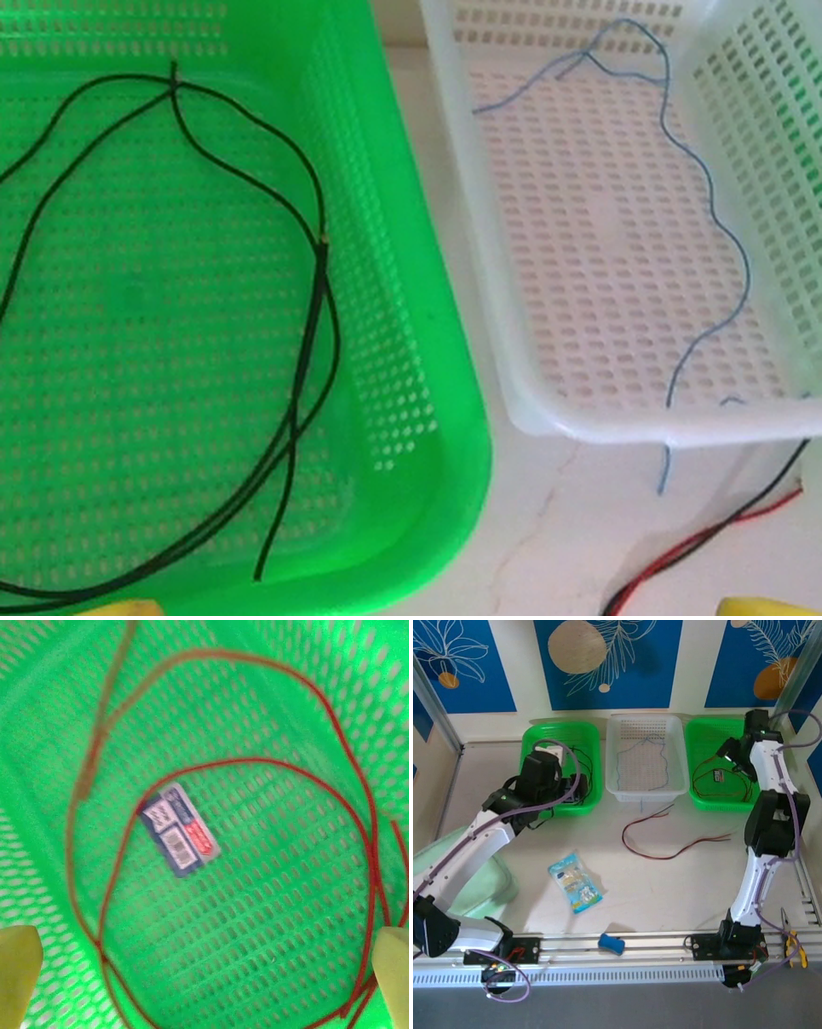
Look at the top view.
In this picture, how far from the camera is the spot at (x=412, y=359) in centimeters?
Answer:
31.5 cm.
The spot at (x=320, y=182) is how far from the camera in centimeters?
Answer:
41.8 cm.
How far is the spot at (x=253, y=459) from where the picture was taken in centimeters?
Answer:
35.5 cm.
Report the depth value at the spot at (x=122, y=324). [centimeters]
Answer:
37.7 cm.
At what distance from the camera does the spot at (x=189, y=460) appear in centimeters?
Answer:
34.9 cm.
What's the range from the camera to the spot at (x=496, y=588) in centimeters?
Answer:
35.1 cm.
how far is the spot at (x=189, y=460) from the spot at (x=660, y=598) in real life
[centimeters]
Answer:
24.5 cm.
